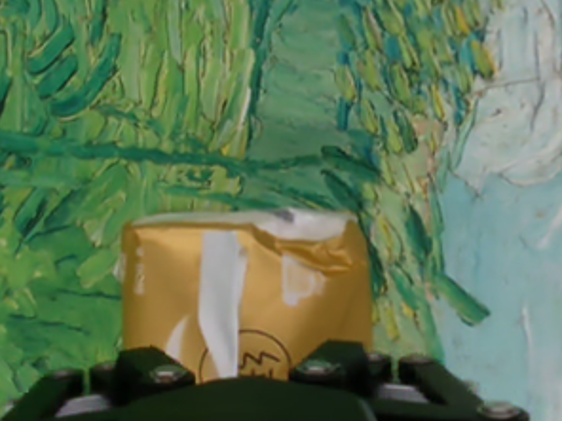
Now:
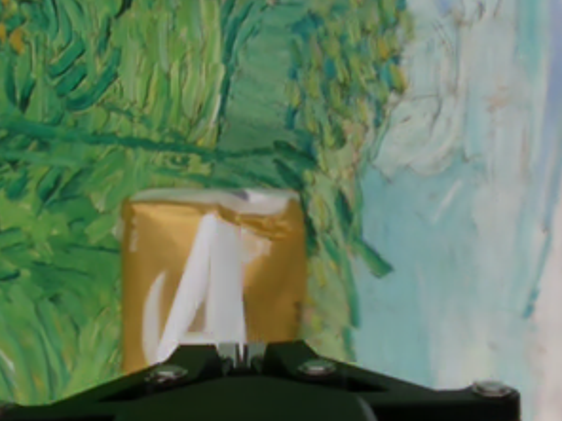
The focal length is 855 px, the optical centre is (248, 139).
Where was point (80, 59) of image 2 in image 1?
[69, 50]
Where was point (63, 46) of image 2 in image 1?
[47, 34]
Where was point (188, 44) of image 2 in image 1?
[207, 26]
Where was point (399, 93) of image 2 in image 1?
[486, 78]
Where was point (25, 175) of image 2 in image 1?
[0, 201]
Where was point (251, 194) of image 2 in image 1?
[296, 214]
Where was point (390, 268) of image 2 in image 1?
[485, 311]
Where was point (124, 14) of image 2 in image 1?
out of view
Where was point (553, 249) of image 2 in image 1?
out of view
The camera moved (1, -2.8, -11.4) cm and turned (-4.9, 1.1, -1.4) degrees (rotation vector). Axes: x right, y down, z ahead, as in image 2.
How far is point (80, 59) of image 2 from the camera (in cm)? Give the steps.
Same point in image 1: (69, 50)
Lens distortion: small
Corrected for the turn = (69, 50) rotated by (4.9, -1.1, 1.4) degrees = (53, -30)
Disparity in y = -30 − 59 = -89 px
Pixels from centre = -30 − 139 = -169 px
Depth = (focal length × move down − pixels from centre × move ahead) / disparity = (855 × (-2.8) − (-169) × (-11.4)) / (-89) = (-2394 − 1926.6) / (-89) = -4320.6 / (-89) = 48.5 cm
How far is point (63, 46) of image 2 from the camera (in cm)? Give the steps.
Same point in image 1: (47, 34)
Lens distortion: small
Corrected for the turn = (47, 34) rotated by (4.9, -1.1, 1.4) degrees = (30, -47)
Disparity in y = -47 − 46 = -93 px
Pixels from centre = -47 − 139 = -186 px
Depth = (focal length × move down − pixels from centre × move ahead) / disparity = (855 × (-2.8) − (-186) × (-11.4)) / (-93) = (-2394 − 2120.4) / (-93) = -4514.4 / (-93) = 48.5 cm
